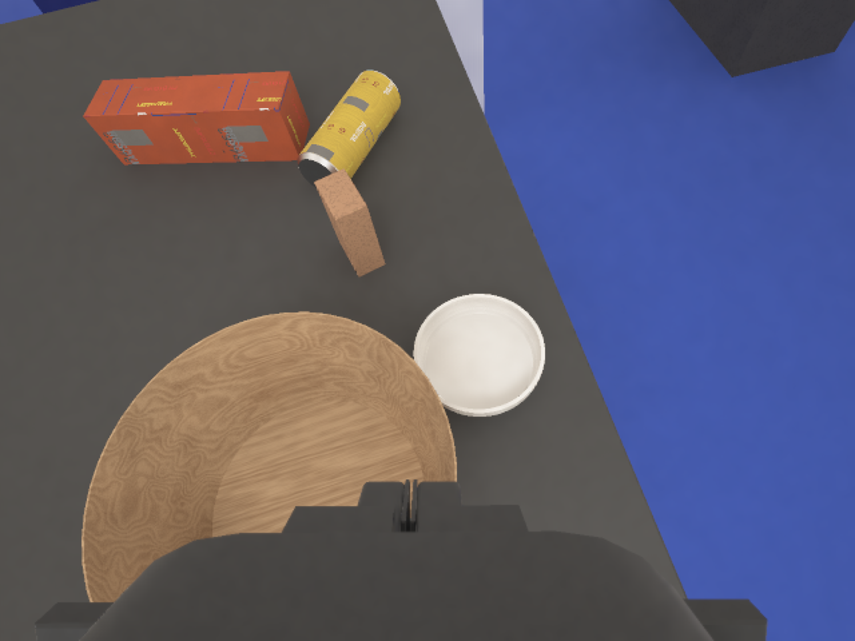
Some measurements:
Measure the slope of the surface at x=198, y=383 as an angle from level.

77 deg

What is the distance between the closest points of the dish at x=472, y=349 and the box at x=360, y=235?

8 centimetres

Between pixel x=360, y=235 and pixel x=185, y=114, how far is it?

24 centimetres

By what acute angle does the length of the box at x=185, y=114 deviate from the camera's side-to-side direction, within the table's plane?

4 deg

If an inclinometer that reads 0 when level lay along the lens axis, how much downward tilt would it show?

61 deg

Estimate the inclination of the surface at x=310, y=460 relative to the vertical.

90 deg

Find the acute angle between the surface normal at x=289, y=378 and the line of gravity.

72 deg

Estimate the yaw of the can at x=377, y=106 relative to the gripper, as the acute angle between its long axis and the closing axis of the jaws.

64 deg

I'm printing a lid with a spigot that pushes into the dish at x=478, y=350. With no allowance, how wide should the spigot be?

10 centimetres

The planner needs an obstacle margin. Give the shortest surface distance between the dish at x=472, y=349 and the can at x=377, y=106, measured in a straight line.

17 centimetres

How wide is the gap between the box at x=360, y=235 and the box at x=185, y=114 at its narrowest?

13 centimetres

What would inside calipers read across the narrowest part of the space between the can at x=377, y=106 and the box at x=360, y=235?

5 centimetres

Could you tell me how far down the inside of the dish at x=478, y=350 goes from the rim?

2 centimetres

